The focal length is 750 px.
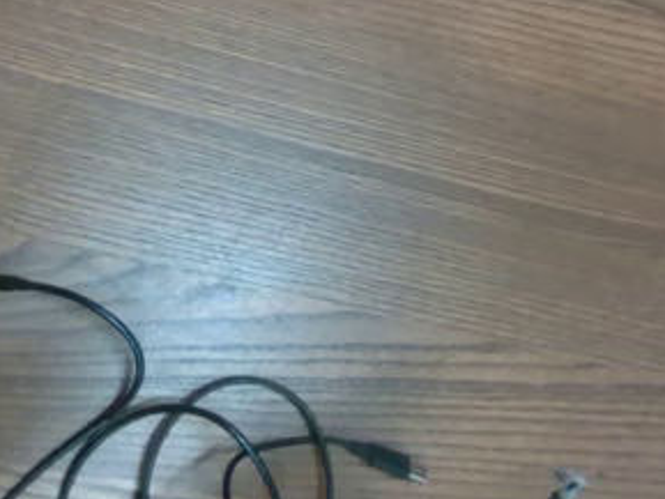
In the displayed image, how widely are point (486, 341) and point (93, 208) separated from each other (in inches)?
10.18

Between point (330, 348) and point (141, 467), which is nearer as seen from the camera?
point (141, 467)

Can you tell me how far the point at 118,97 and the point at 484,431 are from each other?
0.993 ft

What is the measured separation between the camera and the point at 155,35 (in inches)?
16.90

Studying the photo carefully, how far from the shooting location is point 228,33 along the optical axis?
447 millimetres

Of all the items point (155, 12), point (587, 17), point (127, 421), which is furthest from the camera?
point (587, 17)

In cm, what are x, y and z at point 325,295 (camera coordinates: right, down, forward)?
(-0.6, 2.8, 45.2)

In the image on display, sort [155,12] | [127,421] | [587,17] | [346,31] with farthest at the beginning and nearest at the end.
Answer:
[587,17], [346,31], [155,12], [127,421]

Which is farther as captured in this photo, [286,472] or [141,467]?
[286,472]

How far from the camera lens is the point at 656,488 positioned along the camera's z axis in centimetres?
52.8

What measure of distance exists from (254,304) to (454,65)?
20.7 centimetres

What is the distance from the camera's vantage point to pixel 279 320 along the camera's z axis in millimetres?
440

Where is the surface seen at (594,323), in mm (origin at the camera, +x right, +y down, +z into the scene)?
(173, 50, 523)

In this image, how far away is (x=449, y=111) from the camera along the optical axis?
1.634ft

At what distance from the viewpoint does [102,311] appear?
0.396 meters

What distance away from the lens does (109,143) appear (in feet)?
1.353

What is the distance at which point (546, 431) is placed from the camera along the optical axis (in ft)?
1.641

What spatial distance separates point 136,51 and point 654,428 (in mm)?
420

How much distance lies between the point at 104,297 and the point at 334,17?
0.225 meters

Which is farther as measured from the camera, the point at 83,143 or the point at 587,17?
the point at 587,17

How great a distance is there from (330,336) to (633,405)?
22.4 cm

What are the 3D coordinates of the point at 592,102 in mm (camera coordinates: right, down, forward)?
(176, -101, 542)

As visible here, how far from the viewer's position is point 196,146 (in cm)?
43.2
